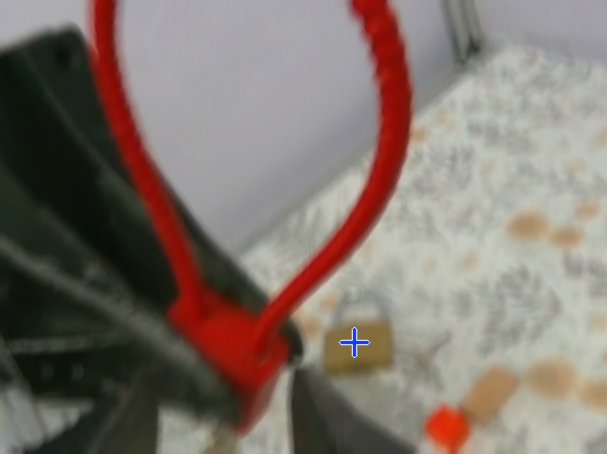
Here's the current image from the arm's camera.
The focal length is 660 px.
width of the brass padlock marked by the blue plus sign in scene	7 cm
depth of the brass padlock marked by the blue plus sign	63 cm
